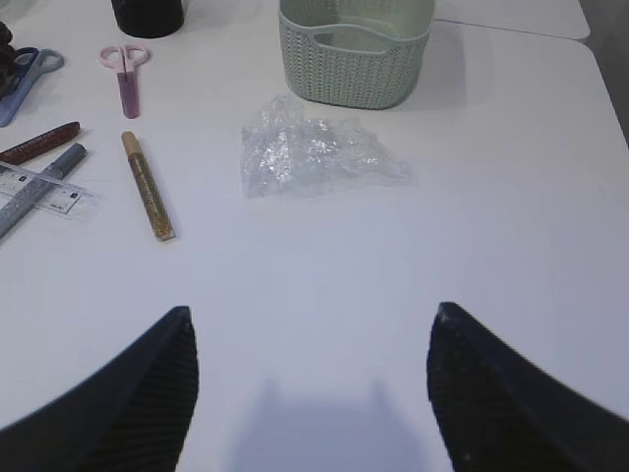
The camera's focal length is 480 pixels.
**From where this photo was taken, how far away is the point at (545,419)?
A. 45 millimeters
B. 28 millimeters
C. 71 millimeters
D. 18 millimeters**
C. 71 millimeters

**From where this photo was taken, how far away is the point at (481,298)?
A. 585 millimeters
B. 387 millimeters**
B. 387 millimeters

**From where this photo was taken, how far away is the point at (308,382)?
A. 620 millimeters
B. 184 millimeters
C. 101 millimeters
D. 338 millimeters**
D. 338 millimeters

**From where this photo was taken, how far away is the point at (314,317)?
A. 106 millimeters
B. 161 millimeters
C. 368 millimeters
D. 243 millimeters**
C. 368 millimeters

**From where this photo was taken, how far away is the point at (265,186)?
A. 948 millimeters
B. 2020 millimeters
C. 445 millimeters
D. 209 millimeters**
C. 445 millimeters

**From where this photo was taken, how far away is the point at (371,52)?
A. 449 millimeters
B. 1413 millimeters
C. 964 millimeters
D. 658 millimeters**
A. 449 millimeters

